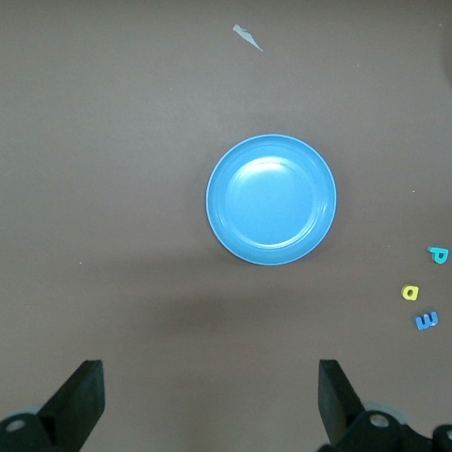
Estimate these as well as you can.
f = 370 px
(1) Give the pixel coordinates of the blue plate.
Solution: (271,200)
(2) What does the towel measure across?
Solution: not in the image
